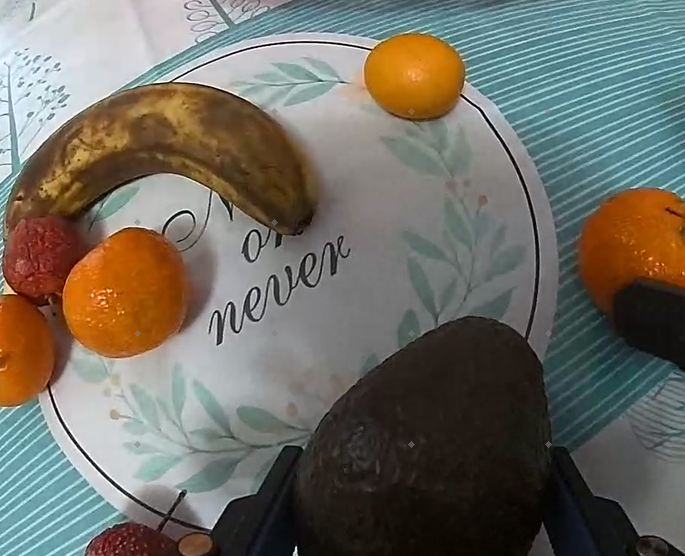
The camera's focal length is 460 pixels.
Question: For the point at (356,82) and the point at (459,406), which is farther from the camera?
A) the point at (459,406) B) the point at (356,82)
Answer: B

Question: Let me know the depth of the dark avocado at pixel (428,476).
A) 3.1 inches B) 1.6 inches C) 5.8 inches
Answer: A

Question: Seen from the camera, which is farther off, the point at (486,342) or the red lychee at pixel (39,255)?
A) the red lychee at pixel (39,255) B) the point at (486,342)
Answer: A

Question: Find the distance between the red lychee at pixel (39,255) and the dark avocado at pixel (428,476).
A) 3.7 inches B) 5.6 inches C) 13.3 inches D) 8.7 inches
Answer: B

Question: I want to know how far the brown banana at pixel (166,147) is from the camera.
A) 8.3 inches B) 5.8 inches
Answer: B

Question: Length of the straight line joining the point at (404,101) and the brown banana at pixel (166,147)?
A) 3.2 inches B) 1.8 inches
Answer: A

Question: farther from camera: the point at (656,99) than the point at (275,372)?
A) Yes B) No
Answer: A

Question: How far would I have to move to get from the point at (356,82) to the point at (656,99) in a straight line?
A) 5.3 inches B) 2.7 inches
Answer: A

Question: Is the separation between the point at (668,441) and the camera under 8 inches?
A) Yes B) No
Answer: A

